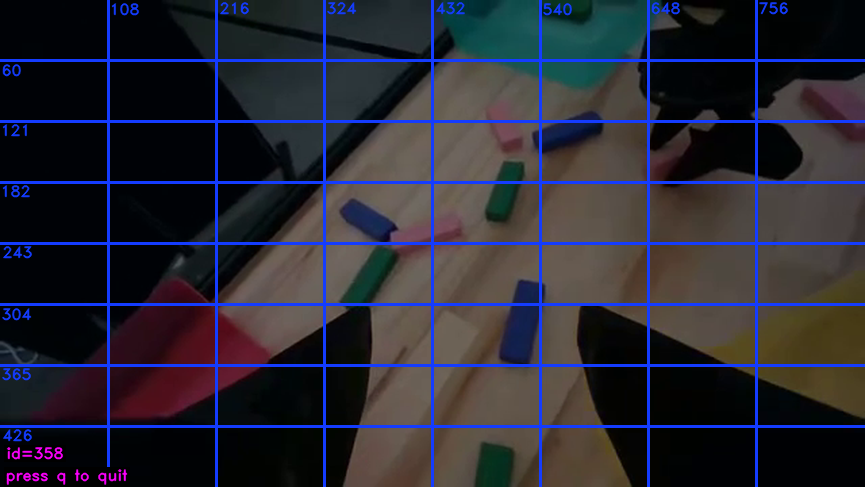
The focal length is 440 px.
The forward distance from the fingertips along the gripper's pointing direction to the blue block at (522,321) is 0.246 m.
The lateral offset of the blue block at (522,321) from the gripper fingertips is 0.066 m to the right.
